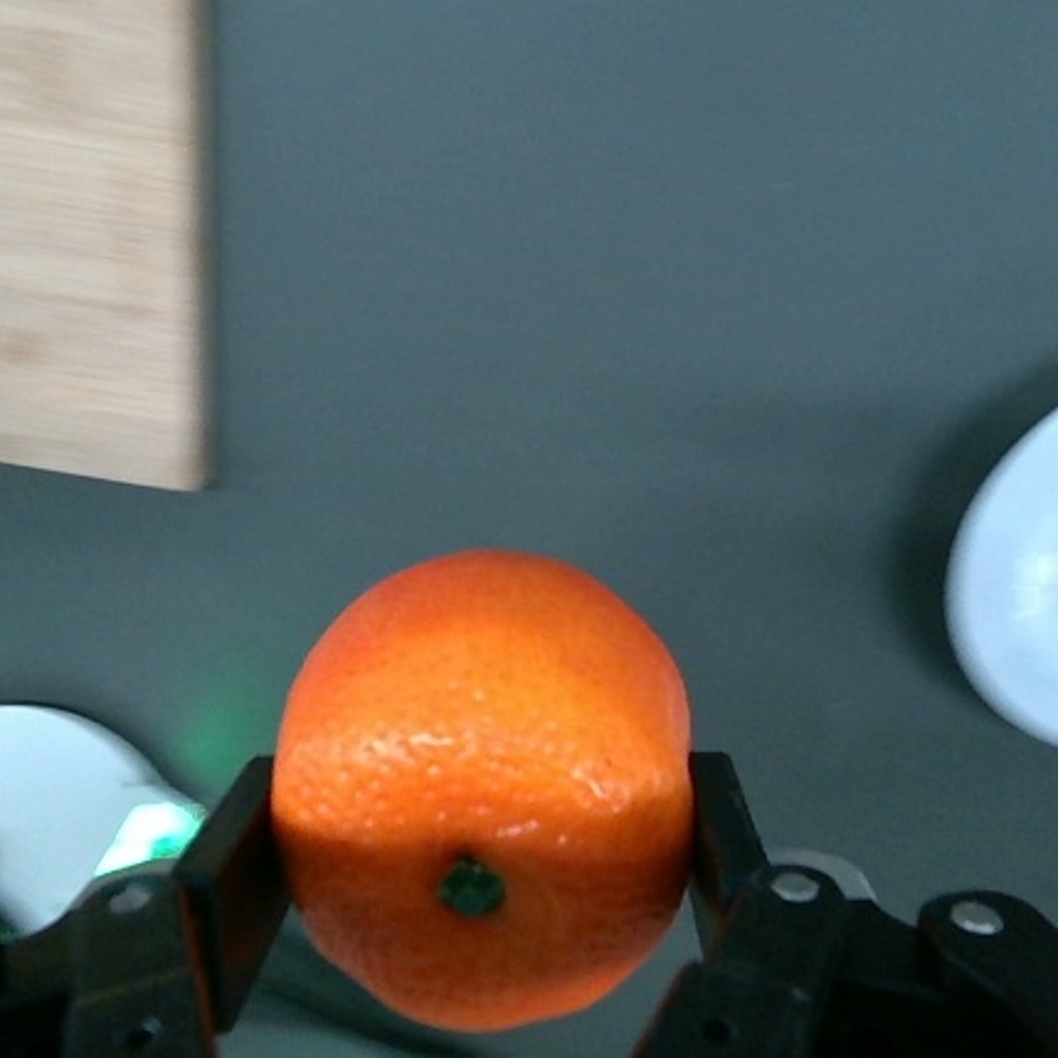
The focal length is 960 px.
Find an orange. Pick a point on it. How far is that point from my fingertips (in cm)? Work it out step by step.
Where the fingertips would meet: at (492, 837), depth ≈ 16.4 cm
Orange: at (482, 797), depth ≈ 12.5 cm
Ahead = object depth − fingertip depth = 12.5 − 16.4 = -3.9 cm
Right of the fingertips ≈ 0.1 cm
Down from the fingertips ≈ -2.0 cm
Straight-line distance = √(ahead² + right² + down²) = √((-3.9)² + 0.1² + (-2.0)²) = 4.4 cm
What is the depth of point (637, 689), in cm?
14.0
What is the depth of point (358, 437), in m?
0.468
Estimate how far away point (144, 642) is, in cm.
52.9
